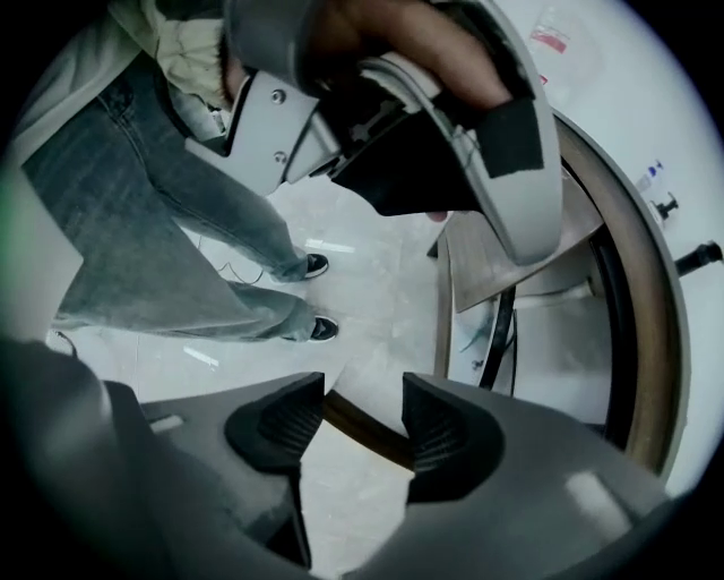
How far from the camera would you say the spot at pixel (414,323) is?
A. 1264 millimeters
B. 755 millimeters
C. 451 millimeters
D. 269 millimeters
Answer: B
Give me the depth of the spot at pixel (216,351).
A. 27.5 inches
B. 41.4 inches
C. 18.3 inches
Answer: A
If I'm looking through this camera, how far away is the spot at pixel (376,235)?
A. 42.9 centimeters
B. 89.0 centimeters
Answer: B
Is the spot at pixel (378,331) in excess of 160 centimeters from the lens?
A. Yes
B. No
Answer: B
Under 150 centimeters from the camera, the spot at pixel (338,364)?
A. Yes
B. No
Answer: A
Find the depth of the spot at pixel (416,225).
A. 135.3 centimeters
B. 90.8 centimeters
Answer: B
